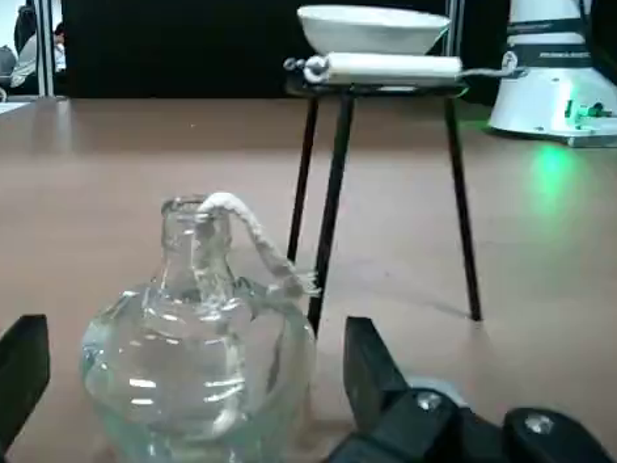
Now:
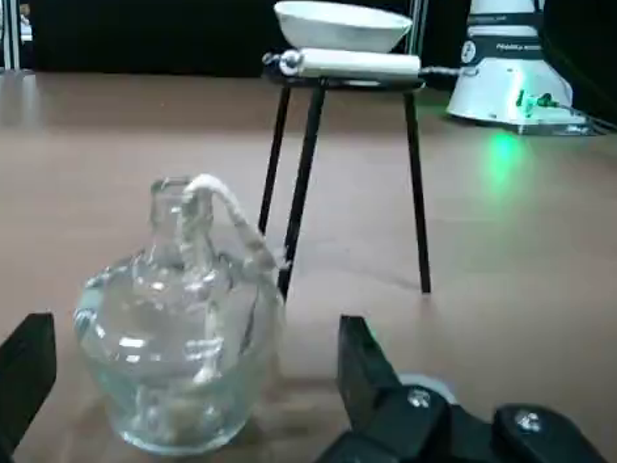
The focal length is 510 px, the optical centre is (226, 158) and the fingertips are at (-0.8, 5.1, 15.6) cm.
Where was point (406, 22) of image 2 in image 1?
[443, 22]
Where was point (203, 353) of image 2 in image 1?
[223, 394]
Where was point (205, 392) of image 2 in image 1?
[226, 440]
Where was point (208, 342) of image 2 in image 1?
[229, 382]
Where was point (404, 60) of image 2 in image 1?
[441, 63]
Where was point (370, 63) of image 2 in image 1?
[404, 66]
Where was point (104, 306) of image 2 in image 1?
[111, 341]
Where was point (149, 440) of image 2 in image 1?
out of view
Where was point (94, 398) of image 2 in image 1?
[103, 444]
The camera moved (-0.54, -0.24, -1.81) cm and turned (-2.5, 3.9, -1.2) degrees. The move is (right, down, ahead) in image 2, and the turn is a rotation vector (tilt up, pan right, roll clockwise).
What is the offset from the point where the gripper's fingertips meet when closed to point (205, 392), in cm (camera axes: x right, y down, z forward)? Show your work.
Match in image 1: (226, 440)
Lens distortion: small
Without the rotation = (226, 440) rotated by (2.5, -3.9, 1.2) degrees = (186, 412)
Disparity in y = 412 - 392 = 20 px
Pixels from centre = 412 - 158 = 254 px
Depth = (focal length * move down - pixels from centre * move ahead) / disparity = (510 * (-0.24) - 254 * (-1.81)) / 20 = (-122.4 - (-459.74)) / 20 = 337.34 / 20 = 16.9 cm
Right of the camera = (x - centre x) * depth / focal length = (205 - 226) * 16.9 / 510 = -0.7 cm
Down from the camera = (y - centre y) * depth / focal length = (392 - 158) * 16.9 / 510 = 7.8 cm
From the fingertips = (right, down, depth) - fingertips = (-0.7, 7.8, 16.9) - (-0.8, 5.1, 15.6) = (0.1, 2.7, 1.3) cm
If I closed now, would that point be between the fingertips? no
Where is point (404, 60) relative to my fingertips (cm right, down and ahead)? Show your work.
Match in image 1: (441, 63)
Lens distortion: small, but there's too little parallax to triangulate reliably
Depth: about 22.8 cm
Right of the camera = (x - centre x) * depth / focal length = (404 - 226) * 22.8 / 510 = 8.0 cm
Down from the camera = (y - centre y) * depth / focal length = (60 - 158) * 22.8 / 510 = -4.4 cm
From the fingertips = (right, down, depth) - fingertips = (8.0, -4.4, 22.8) - (-0.8, 5.1, 15.6) = (8.8, -9.5, 7.2) cm
If I closed now, would that point be between the fingertips? no
